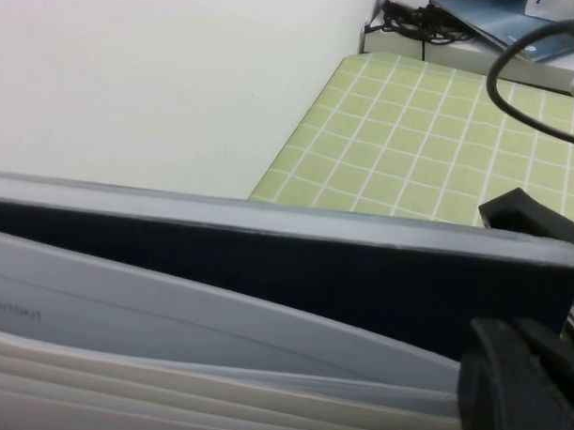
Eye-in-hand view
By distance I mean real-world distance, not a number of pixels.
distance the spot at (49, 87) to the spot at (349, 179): 40.3 cm
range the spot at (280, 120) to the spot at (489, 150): 27.5 cm
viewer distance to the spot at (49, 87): 34.7 cm
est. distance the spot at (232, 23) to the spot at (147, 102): 13.4 cm
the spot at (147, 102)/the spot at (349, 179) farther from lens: the spot at (349, 179)
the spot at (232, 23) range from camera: 52.1 cm
